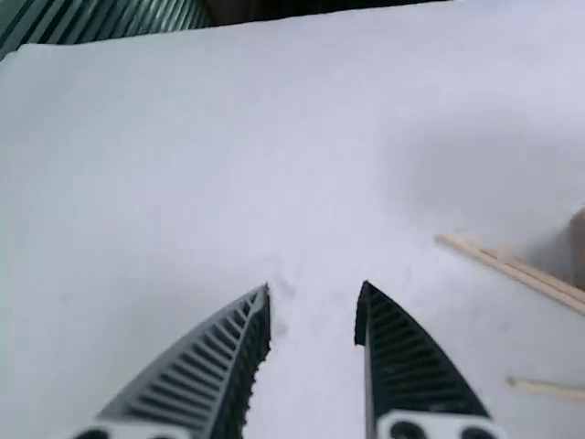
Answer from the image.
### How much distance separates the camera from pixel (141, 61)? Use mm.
approximately 446 millimeters

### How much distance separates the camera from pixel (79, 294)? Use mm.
approximately 322 millimeters

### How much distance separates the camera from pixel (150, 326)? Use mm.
approximately 292 millimeters

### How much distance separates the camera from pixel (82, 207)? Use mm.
approximately 366 millimeters

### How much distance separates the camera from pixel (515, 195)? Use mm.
approximately 267 millimeters

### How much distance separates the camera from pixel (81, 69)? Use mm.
approximately 467 millimeters

